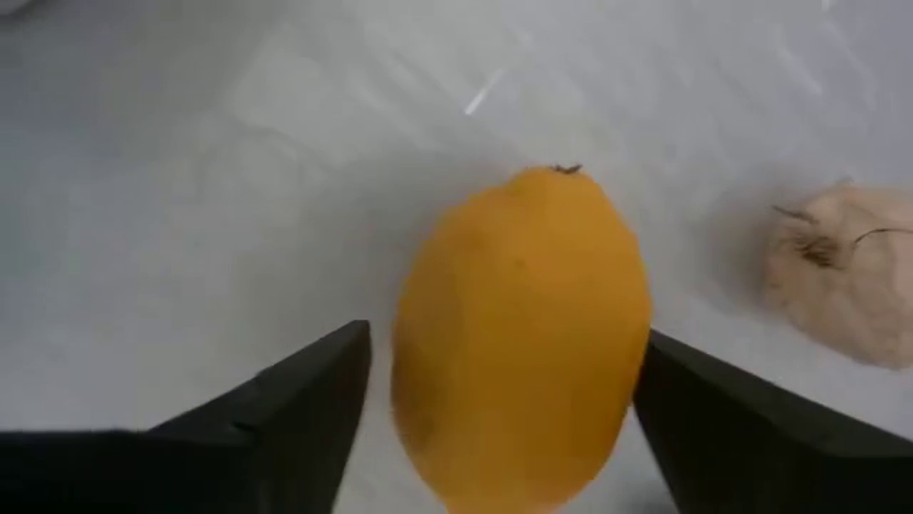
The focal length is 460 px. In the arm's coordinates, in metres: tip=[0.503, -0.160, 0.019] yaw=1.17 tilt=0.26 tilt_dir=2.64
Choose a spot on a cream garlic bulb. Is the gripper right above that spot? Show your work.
Cream garlic bulb: pixel (843, 279)
Spot straight below the gripper: (502, 337)
Offset right in the image ~ 0.078 m
Offset up in the image ~ 0.014 m
Image right, in the arm's axes = (cos(yaw), sin(yaw)) = (cos(1.17), sin(1.17)) = (0.390, 0.921)
Image up, in the arm's axes = (-sin(yaw), cos(yaw)) = (-0.921, 0.390)
Move = offset right * image right + offset up * image up = 0.078 * (0.390, 0.921) + 0.014 * (-0.921, 0.390) = (0.018, 0.077) m
Goal = tip + move = (0.503, -0.160) + (0.018, 0.077) = (0.521, -0.083) m
Distance to move = sqrt(0.018**2 + 0.077**2) = 0.079 m
Lined up (within 0.02 m)? 0.079 >= 0.02, so no
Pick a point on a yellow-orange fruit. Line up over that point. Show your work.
Yellow-orange fruit: pixel (521, 336)
Spot straight below the gripper: (502, 337)
Offset right in the image ~ 0.000 m
Offset up in the image ~ 0.007 m
Image right, in the arm's axes = (cos(yaw), sin(yaw)) = (cos(1.17), sin(1.17)) = (0.390, 0.921)
Image up, in the arm's axes = (-sin(yaw), cos(yaw)) = (-0.921, 0.390)
Move = offset right * image right + offset up * image up = 0.000 * (0.390, 0.921) + 0.007 * (-0.921, 0.390) = (-0.006, 0.003) m
Goal = tip + move = (0.503, -0.160) + (-0.006, 0.003) = (0.497, -0.157) m
Distance to move = sqrt((-0.006)**2 + 0.003**2) = 0.007 m
Lined up to begin with (within 0.02 m)? 0.007 < 0.02, so yes
